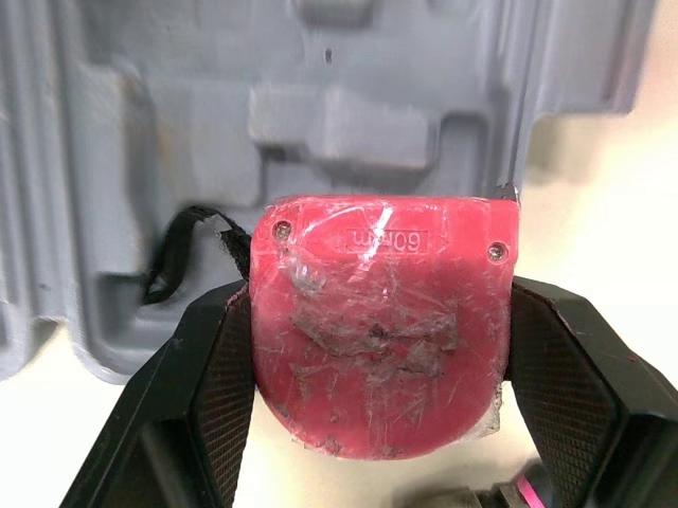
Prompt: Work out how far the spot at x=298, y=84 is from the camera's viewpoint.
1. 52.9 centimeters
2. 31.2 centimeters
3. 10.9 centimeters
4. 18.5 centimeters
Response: 3

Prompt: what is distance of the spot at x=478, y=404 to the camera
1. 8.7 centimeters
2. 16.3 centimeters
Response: 1

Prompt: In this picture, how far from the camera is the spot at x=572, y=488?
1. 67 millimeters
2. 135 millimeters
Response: 1

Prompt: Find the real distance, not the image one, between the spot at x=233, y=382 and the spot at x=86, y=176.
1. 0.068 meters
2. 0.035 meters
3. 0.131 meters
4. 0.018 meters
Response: 1

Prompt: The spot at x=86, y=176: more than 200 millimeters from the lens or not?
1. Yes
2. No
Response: 2

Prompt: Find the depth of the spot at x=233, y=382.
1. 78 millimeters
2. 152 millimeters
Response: 1

